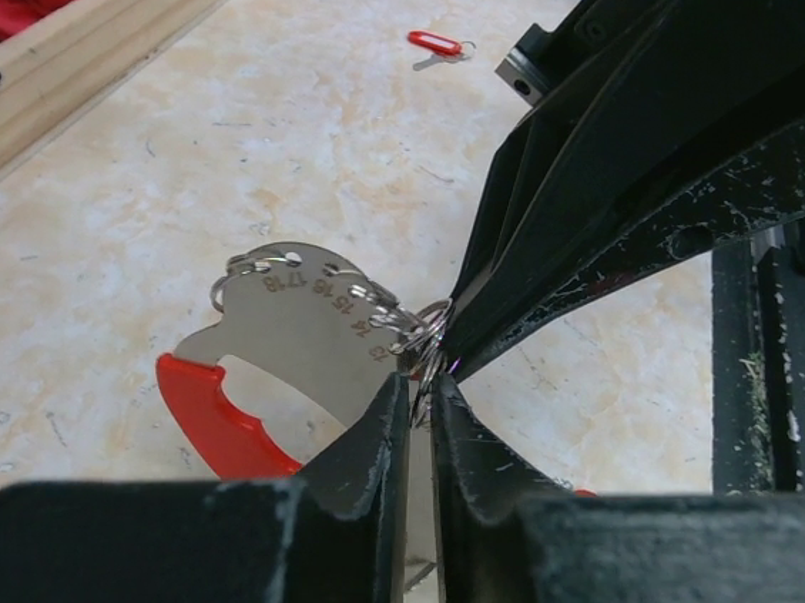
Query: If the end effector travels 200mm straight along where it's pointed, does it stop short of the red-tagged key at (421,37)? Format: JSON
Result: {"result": true}
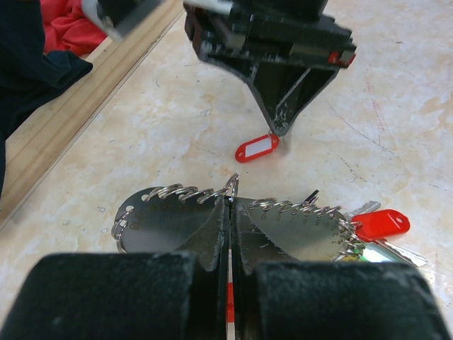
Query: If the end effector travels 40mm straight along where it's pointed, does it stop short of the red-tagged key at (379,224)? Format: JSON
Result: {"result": false}
